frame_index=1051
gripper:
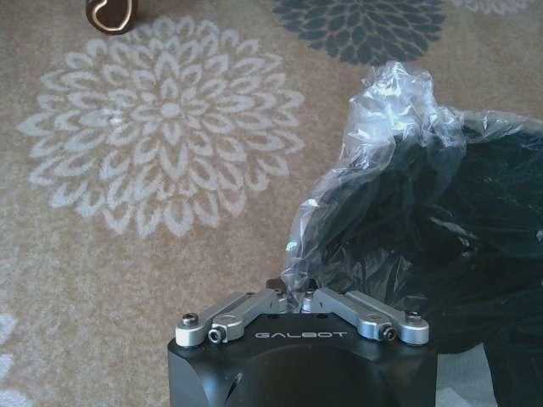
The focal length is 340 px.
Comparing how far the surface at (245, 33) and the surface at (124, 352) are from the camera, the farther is the surface at (245, 33).
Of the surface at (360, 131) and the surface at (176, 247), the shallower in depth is the surface at (360, 131).
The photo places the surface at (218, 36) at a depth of 24.8 in.
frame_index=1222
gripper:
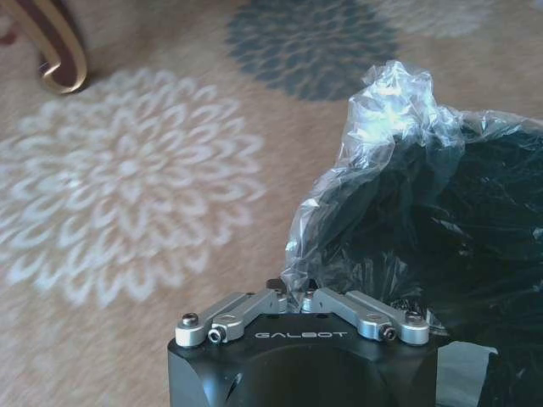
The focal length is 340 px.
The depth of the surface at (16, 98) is 23.5 in.
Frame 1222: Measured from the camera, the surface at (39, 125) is 22.7 in away.
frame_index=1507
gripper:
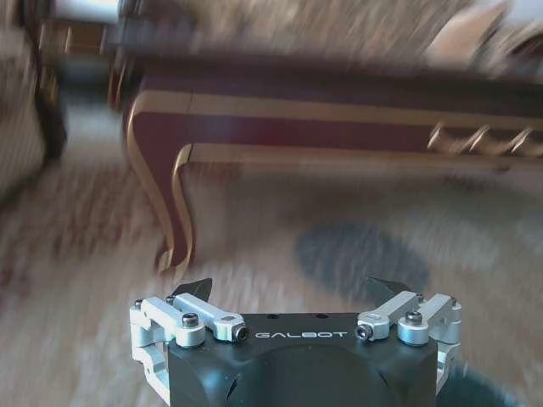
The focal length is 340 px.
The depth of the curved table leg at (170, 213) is 26.5 in.
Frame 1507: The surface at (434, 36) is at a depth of 87.9 in.
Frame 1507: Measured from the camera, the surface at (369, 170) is 59.0 in away.
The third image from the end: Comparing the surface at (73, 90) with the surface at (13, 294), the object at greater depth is the surface at (73, 90).
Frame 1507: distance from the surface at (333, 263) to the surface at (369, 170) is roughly 29.7 in
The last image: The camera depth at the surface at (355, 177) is 55.4 in.
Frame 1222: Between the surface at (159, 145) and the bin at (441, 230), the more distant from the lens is the surface at (159, 145).
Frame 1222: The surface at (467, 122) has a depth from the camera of 7.2 in.
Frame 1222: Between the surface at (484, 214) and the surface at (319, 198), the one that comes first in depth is the surface at (319, 198).
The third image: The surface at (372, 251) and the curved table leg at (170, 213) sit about 22.4 in from each other.
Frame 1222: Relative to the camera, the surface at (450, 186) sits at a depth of 8.3 in.
